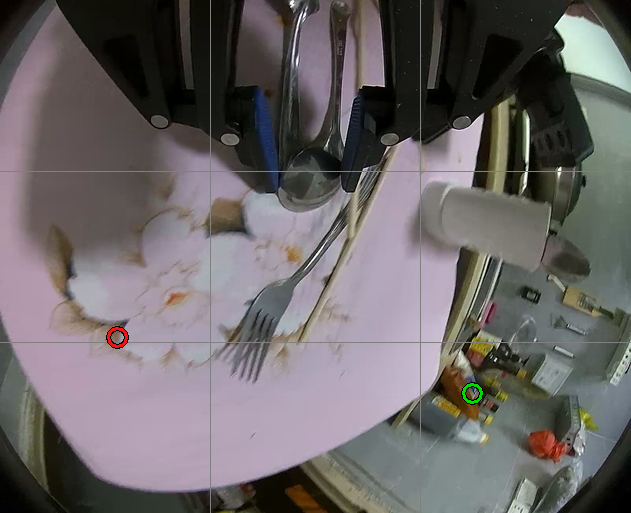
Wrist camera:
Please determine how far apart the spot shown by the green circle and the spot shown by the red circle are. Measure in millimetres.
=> roughly 768 millimeters
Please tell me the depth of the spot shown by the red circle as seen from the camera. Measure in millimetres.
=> Close to 83 millimeters.
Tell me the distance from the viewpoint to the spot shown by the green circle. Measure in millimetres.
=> 481 millimeters.
